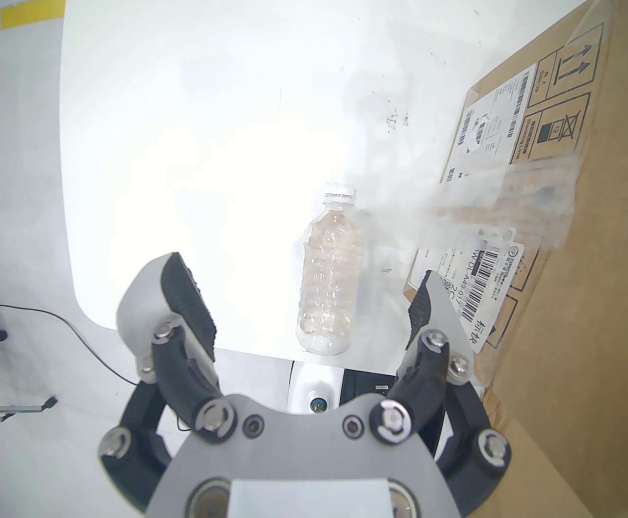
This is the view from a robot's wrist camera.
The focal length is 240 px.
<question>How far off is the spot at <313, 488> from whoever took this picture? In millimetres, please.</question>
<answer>47mm.</answer>
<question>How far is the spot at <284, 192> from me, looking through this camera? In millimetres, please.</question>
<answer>271mm.</answer>
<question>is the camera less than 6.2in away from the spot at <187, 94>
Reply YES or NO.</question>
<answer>NO.</answer>
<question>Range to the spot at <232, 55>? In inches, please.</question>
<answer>9.3in.</answer>
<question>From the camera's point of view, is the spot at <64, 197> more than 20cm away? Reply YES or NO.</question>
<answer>YES.</answer>
